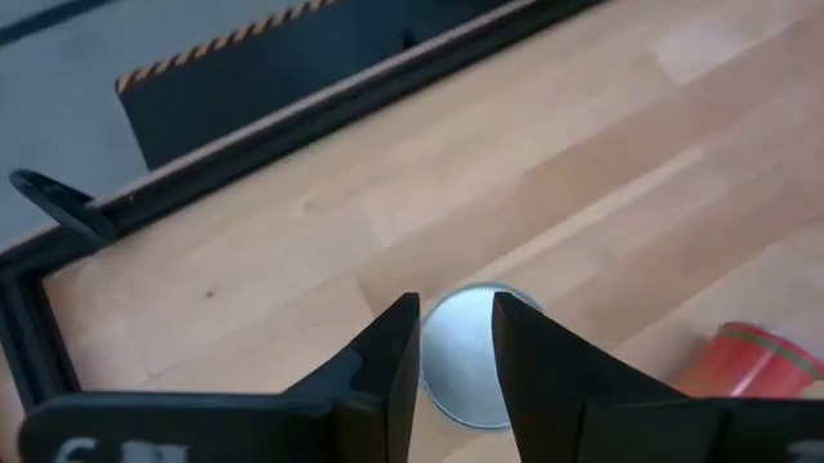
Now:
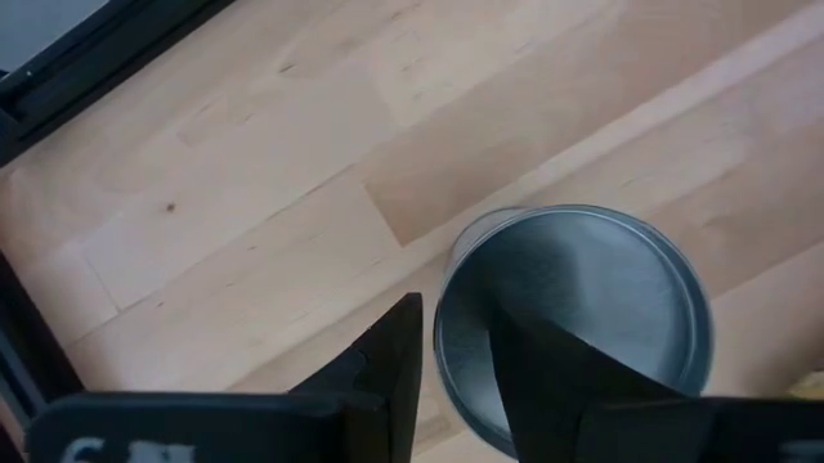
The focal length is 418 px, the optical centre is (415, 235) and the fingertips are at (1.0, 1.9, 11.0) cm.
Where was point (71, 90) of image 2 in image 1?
[154, 209]
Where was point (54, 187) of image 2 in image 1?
[118, 276]
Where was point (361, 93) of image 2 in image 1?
[357, 223]
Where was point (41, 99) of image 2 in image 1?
[132, 214]
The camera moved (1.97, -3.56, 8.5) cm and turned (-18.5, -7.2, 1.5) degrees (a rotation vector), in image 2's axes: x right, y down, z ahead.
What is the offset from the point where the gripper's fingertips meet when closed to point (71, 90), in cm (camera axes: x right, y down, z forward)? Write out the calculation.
Same point in image 1: (154, 209)
Lens distortion: small
Corrected for the turn = (154, 209) rotated by (18.5, 7.2, -1.5) degrees = (205, 79)
Parallax in x = 205 - 71 = 134 px
Pixels from centre = 205 - 415 = -210 px
Depth = (focal length * move right - pixels from centre * move ahead) / parallax = (418 * 1.97 - (-210) * 8.5) / 134 = (823.46 - (-1785)) / 134 = 2608.46 / 134 = 19.5 cm
Right of the camera ≈ -16.3 cm
Down from the camera ≈ -6.8 cm
Offset = (right, down, depth) - fingertips = (-16.3, -6.8, 19.5) - (1.0, 1.9, 11.0) = (-17.3, -8.7, 8.5) cm
Between the fingers? no
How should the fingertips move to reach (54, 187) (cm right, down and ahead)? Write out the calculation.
Same point in image 1: (118, 276)
Lens distortion: small
Corrected for the turn = (118, 276) rotated by (18.5, 7.2, -1.5) degrees = (186, 148)
Parallax in x = 186 - 54 = 132 px
Pixels from centre = 186 - 415 = -229 px
Depth = (focal length * move right - pixels from centre * move ahead) / parallax = (418 * 1.97 - (-229) * 8.5) / 132 = (823.46 - (-1946.5)) / 132 = 2769.96 / 132 = 21.0 cm
Right of the camera ≈ -18.4 cm
Down from the camera ≈ -2.5 cm
Offset = (right, down, depth) - fingertips = (-18.4, -2.5, 21.0) - (1.0, 1.9, 11.0) = (-19.4, -4.4, 10.0) cm
Between the fingers? no
